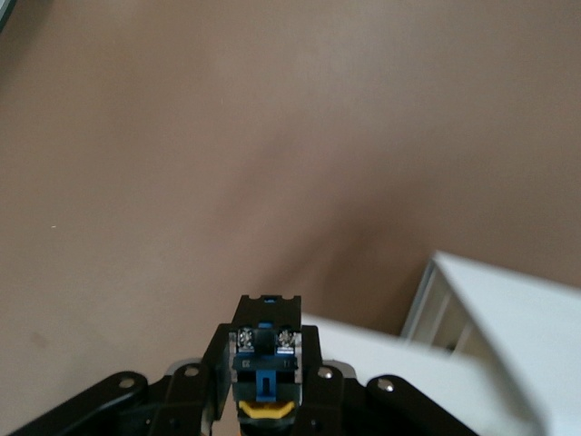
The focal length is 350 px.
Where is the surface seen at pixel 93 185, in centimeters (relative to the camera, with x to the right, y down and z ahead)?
(-28.5, -4.8, 49.8)

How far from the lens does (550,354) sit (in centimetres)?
28.5

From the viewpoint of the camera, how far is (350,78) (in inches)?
16.18

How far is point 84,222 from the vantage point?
0.52 meters

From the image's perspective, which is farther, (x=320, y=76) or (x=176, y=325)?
(x=176, y=325)

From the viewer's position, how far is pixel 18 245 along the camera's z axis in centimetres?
54.5

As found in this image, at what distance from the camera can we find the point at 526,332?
31.0 centimetres

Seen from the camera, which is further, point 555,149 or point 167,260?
point 167,260

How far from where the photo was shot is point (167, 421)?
0.09 metres

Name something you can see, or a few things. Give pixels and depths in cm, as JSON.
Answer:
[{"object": "button", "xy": [263, 360], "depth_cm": 13.5}]

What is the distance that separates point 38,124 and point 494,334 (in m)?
0.60

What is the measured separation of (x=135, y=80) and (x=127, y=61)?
0.96 inches

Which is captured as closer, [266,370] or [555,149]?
[266,370]

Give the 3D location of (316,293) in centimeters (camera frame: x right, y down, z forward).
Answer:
(3.3, 10.4, 49.4)

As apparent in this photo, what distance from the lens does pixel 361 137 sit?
42.8cm

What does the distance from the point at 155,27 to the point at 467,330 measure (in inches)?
19.16

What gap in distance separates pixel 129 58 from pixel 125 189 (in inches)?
6.76

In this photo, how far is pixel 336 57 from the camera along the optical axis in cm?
40.7
